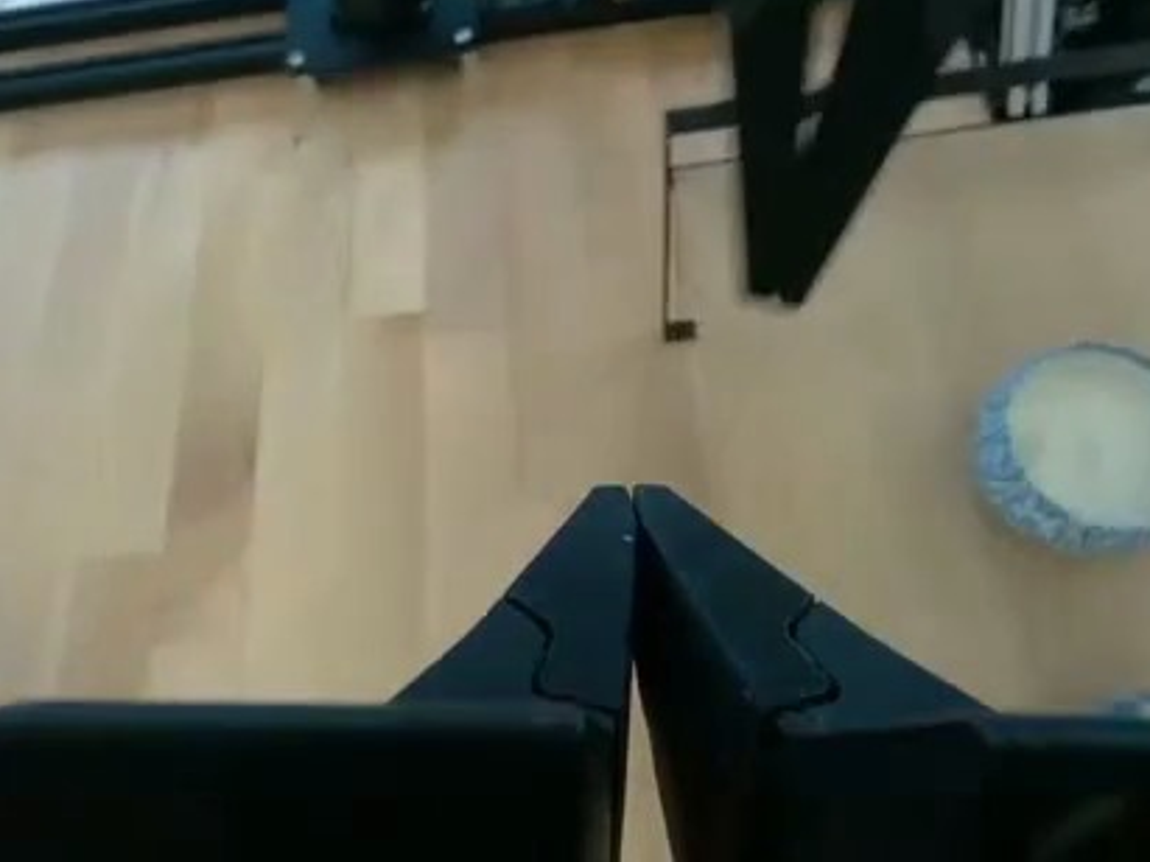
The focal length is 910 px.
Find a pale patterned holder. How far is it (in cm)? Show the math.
Position in the image: (1095, 446)
Edges: (1098, 345), (1098, 552)
Apparent size = 552 - 345 = 207 px
Physical size ~ 6.3 cm
Depth = focal length * physical size / apparent size = 910 * 6.3 / 207 = 27.7 cm
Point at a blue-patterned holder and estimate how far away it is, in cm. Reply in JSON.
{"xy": [1025, 507], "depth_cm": 26.0}
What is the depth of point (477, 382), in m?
0.487
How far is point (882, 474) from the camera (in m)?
0.291
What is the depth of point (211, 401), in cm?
50.3
